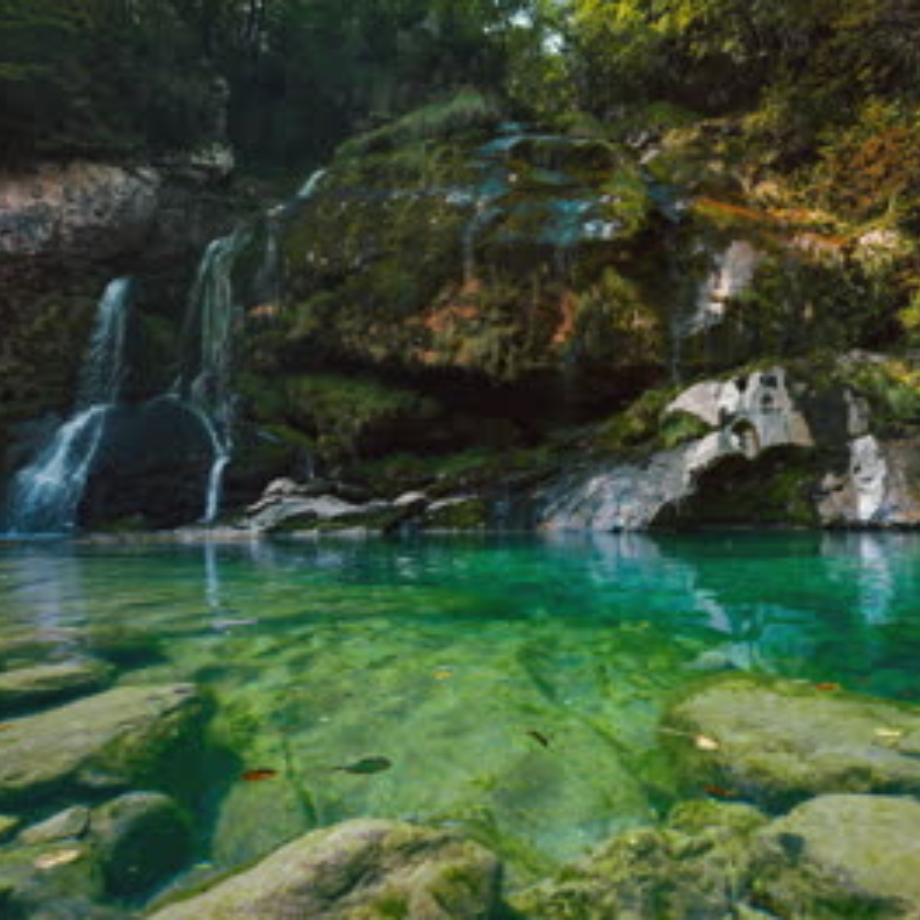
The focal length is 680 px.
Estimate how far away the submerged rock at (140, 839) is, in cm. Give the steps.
Edges: (140, 791), (140, 899)
Real size ~ 24.5 cm
Apparent size = 899 - 791 = 108 px
Depth = focal length * real size / apparent size = 680 * 24.5 / 108 = 154.3 cm
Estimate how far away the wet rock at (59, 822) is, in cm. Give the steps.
Edges: (18, 839), (90, 815)
Real size ~ 17.4 cm
Apparent size = sqrt((90 - 18)**2 + (839 - 815)**2) = 76 px
Depth = focal length * real size / apparent size = 680 * 17.4 / 76 = 155.7 cm
